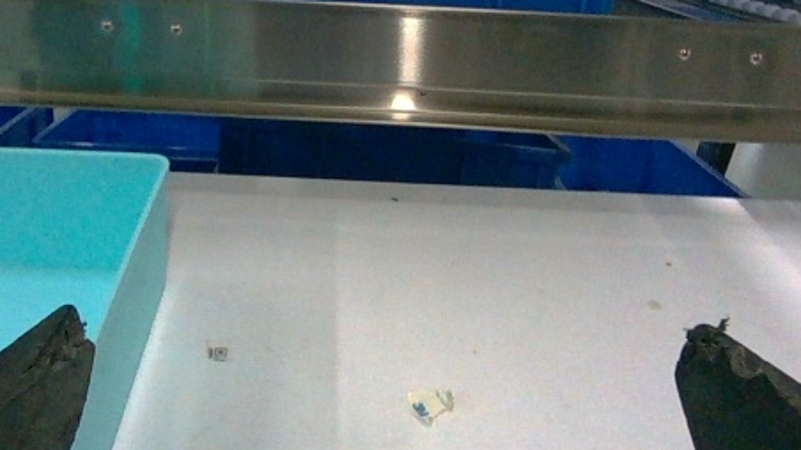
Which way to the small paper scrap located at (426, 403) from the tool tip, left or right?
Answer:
Right
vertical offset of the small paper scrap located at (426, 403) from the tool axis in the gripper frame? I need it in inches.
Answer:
10.9 inches down
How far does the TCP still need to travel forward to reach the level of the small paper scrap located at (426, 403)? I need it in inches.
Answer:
9.2 inches
